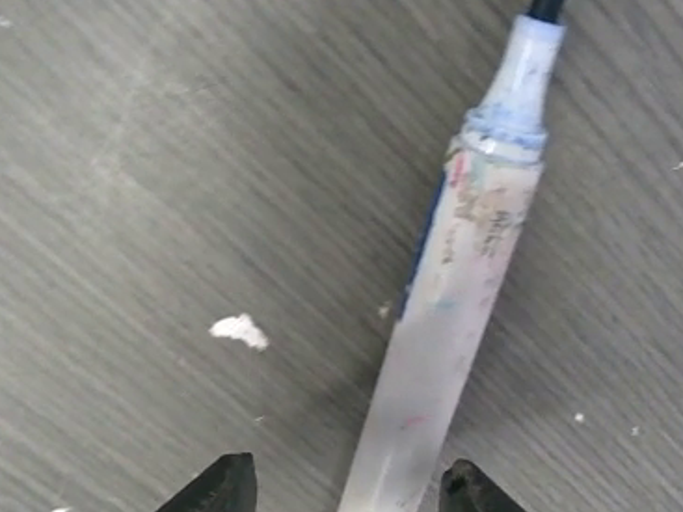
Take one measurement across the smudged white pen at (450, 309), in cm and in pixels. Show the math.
Actual size ≈ 1.4 cm
Edge pixels: (404, 295), (487, 322)
Apparent size = √((487 − 404)² + (322 − 295)²) = 87 px
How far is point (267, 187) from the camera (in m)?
0.136
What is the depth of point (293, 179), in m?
0.135
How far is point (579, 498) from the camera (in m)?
0.168
